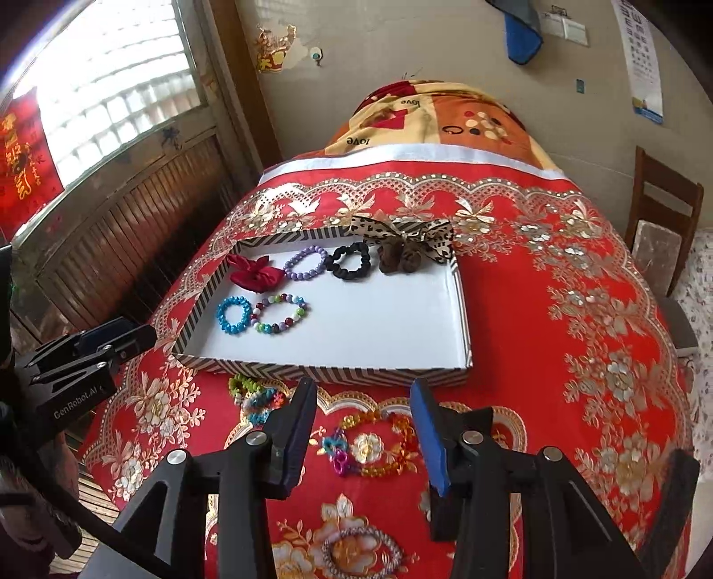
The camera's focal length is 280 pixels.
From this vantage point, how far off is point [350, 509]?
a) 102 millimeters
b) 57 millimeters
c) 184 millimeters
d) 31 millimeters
c)
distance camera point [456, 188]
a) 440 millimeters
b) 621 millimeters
a)
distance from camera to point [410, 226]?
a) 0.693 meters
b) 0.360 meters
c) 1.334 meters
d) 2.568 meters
b)
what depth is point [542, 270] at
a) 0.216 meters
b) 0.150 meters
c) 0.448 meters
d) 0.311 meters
d)
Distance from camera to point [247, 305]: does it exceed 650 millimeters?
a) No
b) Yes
a)
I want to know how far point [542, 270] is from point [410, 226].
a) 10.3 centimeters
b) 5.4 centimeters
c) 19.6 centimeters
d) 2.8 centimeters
c)
